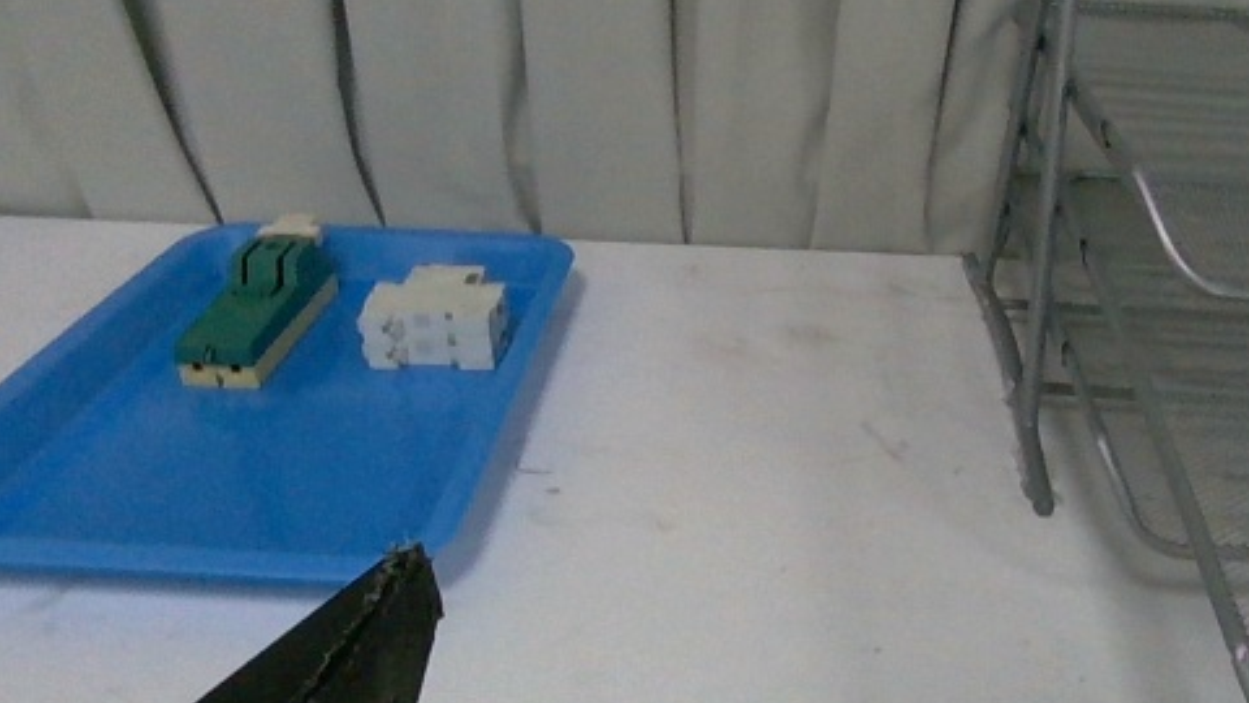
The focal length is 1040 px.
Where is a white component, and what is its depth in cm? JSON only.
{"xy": [438, 326], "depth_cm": 58.1}
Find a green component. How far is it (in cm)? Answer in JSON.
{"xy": [256, 311], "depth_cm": 59.5}
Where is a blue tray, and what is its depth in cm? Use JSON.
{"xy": [152, 459], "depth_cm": 53.2}
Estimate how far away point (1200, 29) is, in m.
0.657
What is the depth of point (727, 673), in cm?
42.8
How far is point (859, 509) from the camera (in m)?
0.518
